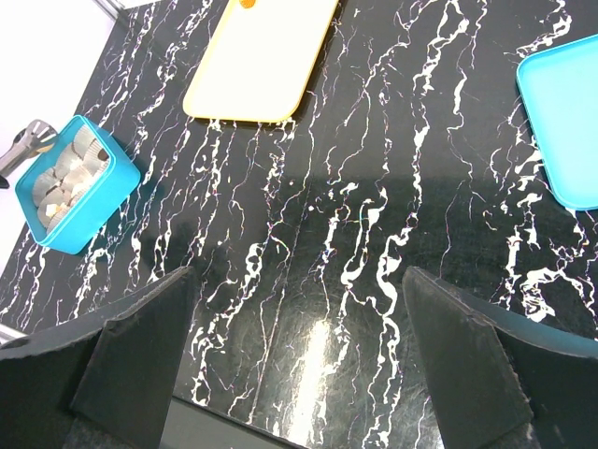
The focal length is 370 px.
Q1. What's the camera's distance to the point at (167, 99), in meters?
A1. 0.649 m.

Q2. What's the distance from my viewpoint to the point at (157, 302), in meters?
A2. 0.112 m.

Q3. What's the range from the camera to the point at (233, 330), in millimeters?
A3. 444 mm.

